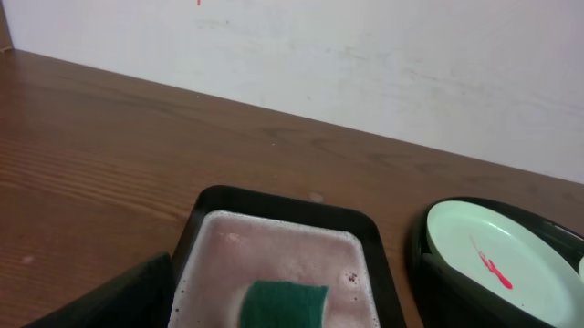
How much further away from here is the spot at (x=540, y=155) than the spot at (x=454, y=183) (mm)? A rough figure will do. 112
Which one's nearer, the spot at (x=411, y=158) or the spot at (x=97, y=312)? spot at (x=97, y=312)
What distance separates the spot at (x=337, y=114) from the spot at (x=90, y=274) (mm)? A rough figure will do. 494
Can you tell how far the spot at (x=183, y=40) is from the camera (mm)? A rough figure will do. 556
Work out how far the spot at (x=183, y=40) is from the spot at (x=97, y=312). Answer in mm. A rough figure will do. 587
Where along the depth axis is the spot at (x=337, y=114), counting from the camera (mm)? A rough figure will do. 617
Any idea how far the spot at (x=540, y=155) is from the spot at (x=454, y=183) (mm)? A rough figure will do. 280
